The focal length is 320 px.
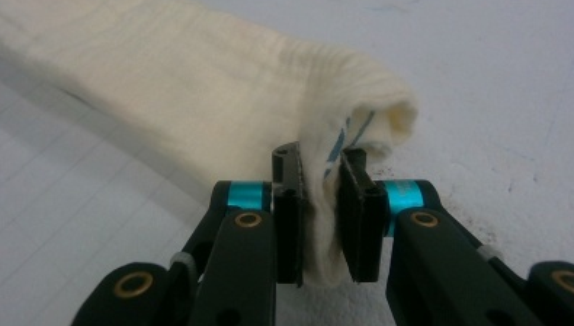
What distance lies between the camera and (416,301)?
0.207 ft

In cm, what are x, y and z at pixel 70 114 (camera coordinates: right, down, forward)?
(-10.2, -2.3, 14.6)

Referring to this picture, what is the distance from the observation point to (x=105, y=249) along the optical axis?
11.2 centimetres

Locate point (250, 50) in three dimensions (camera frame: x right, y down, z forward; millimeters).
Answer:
(-15, -46, 128)

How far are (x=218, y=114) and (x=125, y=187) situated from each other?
5.0 cm

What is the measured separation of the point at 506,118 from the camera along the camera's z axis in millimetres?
127

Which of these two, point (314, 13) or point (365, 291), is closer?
point (365, 291)

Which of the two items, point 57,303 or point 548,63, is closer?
point 57,303

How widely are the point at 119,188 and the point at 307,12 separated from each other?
12.9cm

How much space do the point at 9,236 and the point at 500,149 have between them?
0.19m

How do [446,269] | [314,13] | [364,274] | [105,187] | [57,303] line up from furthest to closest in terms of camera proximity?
[314,13], [105,187], [57,303], [364,274], [446,269]

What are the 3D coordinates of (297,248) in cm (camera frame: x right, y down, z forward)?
(0.2, 2.0, 7.6)

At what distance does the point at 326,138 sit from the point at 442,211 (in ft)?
0.12

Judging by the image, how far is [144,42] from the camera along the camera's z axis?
134mm

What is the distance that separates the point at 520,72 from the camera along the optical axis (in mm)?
139

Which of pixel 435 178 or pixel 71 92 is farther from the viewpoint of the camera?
pixel 71 92

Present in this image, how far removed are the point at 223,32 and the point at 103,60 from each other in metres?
0.05

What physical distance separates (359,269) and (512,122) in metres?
0.10

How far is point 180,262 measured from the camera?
60mm

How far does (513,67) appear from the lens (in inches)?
5.54

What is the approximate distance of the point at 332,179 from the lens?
0.09 meters

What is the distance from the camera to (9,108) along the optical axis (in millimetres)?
151

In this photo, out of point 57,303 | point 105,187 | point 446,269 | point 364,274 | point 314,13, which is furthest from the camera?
point 314,13
